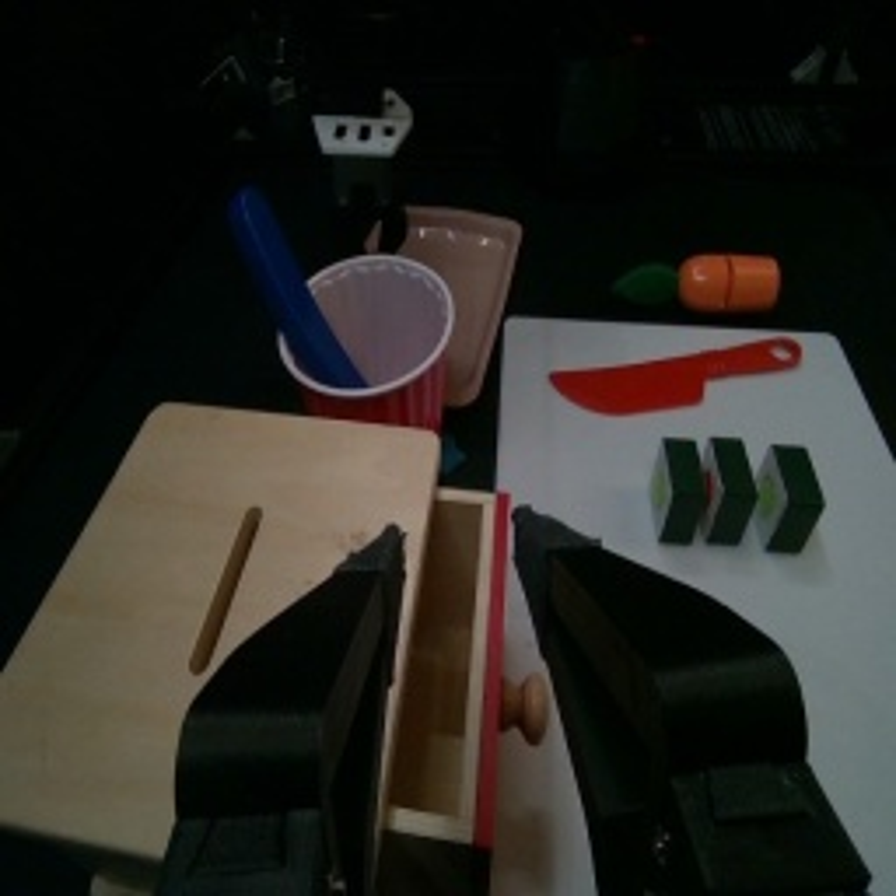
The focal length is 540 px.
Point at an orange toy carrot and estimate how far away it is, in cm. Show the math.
Pixel: (719, 278)
Endpoints: (614, 285), (778, 285)
Span in the image = 778 − 614 = 164 px
True span ≈ 12.8 cm
Distance from the camera = focal length × true span ÷ span in the image = 540 × 12.8 ÷ 164 = 42.1 cm
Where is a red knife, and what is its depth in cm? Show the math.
Pixel: (684, 379)
Endpoints: (564, 398), (799, 361)
Span in the image = √((799 − 564)² + (398 − 361)²) = 238 px
True span ≈ 18.3 cm
Distance from the camera = focal length × true span ÷ span in the image = 540 × 18.3 ÷ 238 = 41.5 cm
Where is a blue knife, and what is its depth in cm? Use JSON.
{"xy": [281, 274], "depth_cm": 28.3}
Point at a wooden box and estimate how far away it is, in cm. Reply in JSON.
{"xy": [260, 596], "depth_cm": 20.6}
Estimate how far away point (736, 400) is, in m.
0.394
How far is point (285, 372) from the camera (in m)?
0.439
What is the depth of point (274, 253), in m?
0.281
